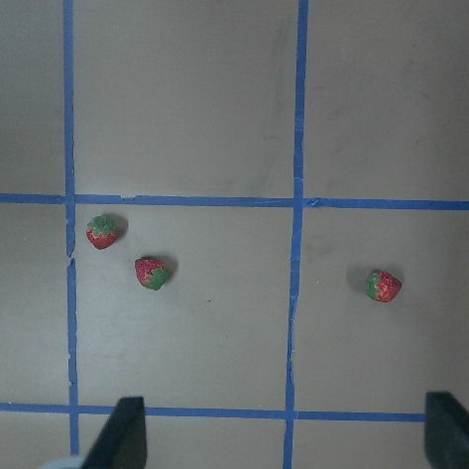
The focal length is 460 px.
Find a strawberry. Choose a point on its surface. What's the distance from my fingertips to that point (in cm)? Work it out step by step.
Where the fingertips would meet: pixel (282, 405), depth ≈ 16.0 cm
Strawberry: pixel (101, 227), depth ≈ 46.7 cm
Ahead = object depth − fingertip depth = 46.7 − 16.0 = 30.7 cm
Right of the fingertips ≈ -16.0 cm
Down from the fingertips ≈ -7.0 cm
Total distance = √(ahead² + right² + down²) = √(30.7² + (-16.0)² + (-7.0)²) = 35.3 cm
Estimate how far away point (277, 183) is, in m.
0.487
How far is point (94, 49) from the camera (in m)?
0.474
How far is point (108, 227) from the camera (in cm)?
47.0
